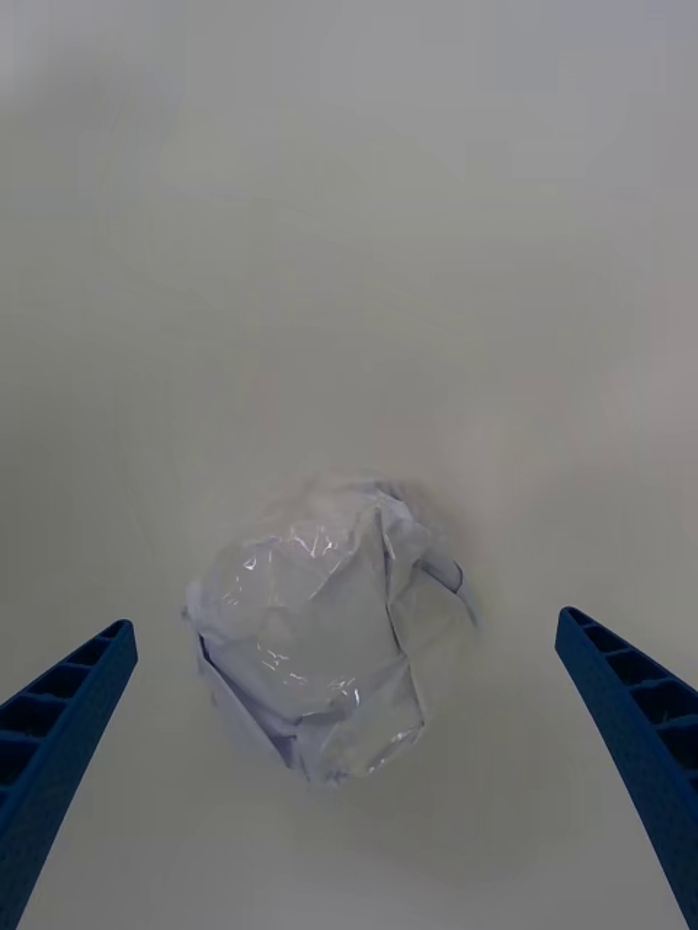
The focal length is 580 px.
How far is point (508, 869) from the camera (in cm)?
18.0
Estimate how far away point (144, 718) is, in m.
0.19
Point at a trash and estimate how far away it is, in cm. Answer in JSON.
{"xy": [333, 631], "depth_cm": 12.7}
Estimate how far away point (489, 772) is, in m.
0.18
